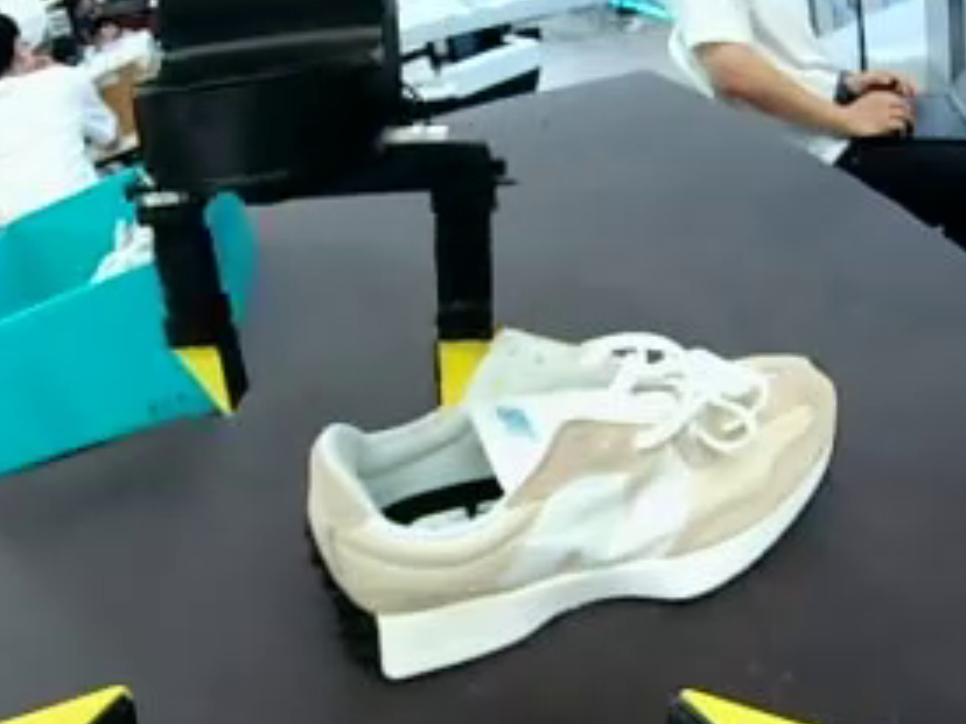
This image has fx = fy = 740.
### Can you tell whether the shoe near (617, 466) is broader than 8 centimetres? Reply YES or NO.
YES.

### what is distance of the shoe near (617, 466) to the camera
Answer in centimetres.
About 30.9 centimetres.

